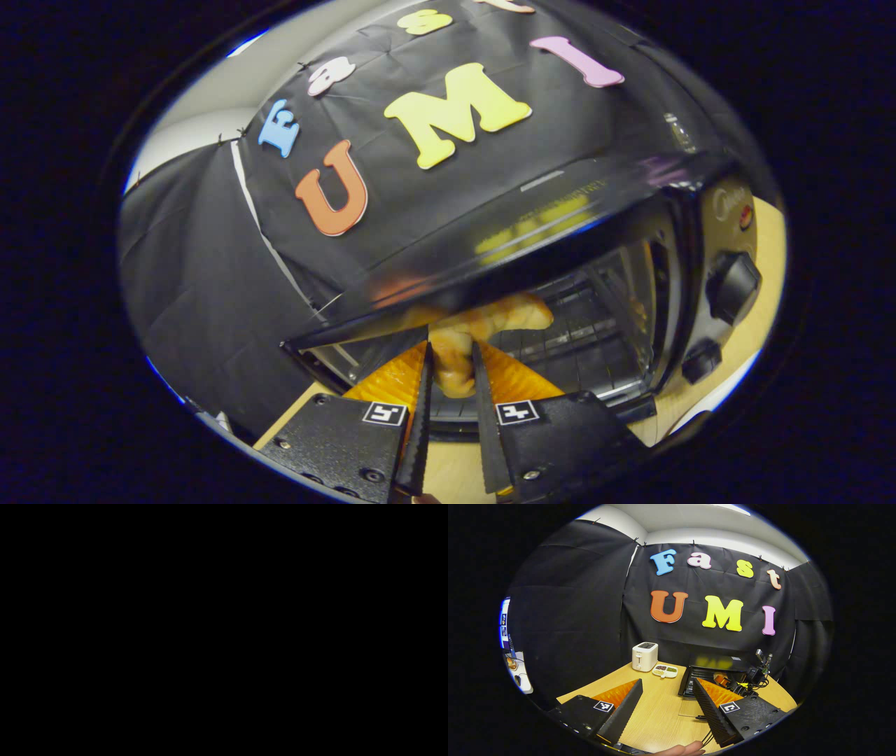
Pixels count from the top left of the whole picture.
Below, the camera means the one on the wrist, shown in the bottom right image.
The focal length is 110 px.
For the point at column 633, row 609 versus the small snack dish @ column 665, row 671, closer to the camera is the small snack dish @ column 665, row 671.
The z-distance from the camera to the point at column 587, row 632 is 63.6 cm.
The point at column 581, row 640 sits 59.7 cm from the camera.
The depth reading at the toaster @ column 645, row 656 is 56.4 cm.
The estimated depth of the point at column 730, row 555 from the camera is 69.2 cm.
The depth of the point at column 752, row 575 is 68.5 cm.
